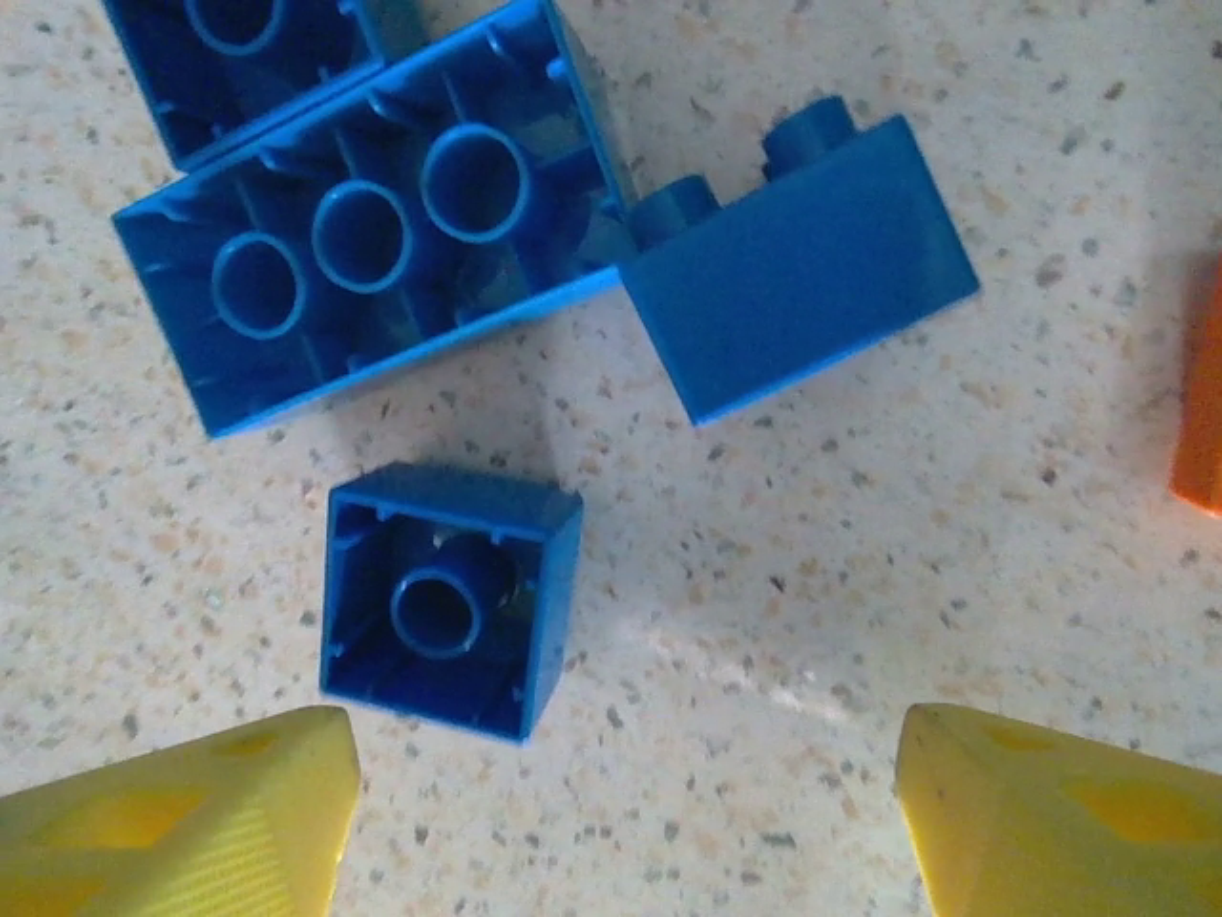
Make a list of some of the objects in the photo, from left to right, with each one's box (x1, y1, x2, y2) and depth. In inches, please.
blue toy brick: [105, 0, 426, 172], 3.7 in
blue toy brick: [115, 0, 634, 436], 3.7 in
blue toy brick: [321, 464, 582, 741], 4.4 in
blue toy brick: [622, 97, 980, 424], 2.9 in

